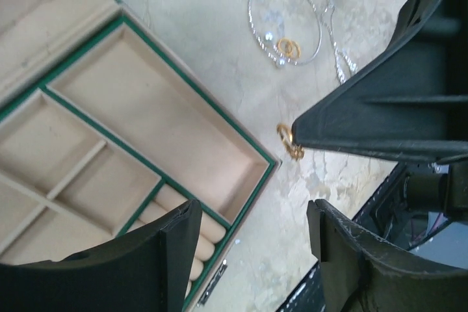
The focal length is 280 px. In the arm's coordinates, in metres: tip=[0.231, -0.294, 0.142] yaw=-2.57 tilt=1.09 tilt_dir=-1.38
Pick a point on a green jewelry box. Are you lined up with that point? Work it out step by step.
Green jewelry box: at (118, 138)
Going straight down, the gripper lands at: (180, 201)
Error right in the image ≈ -0.060 m
Error up in the image ≈ 0.041 m
Image right, in the arm's axes = (cos(yaw), sin(yaw)) = (cos(-2.57), sin(-2.57)) = (-0.841, -0.541)
Image up, in the arm's axes = (-sin(yaw), cos(yaw)) = (0.541, -0.841)
Move = error right · image right + error up · image up = -0.060 · (-0.841, -0.541) + 0.041 · (0.541, -0.841) = (0.073, -0.002) m
Goal = tip + move = (0.231, -0.294) + (0.073, -0.002) = (0.304, -0.296) m
Distance to move = √(0.073² + (-0.002)²) = 0.073 m
Lined up (within 0.02 m)? 0.073 ≥ 0.02, so no
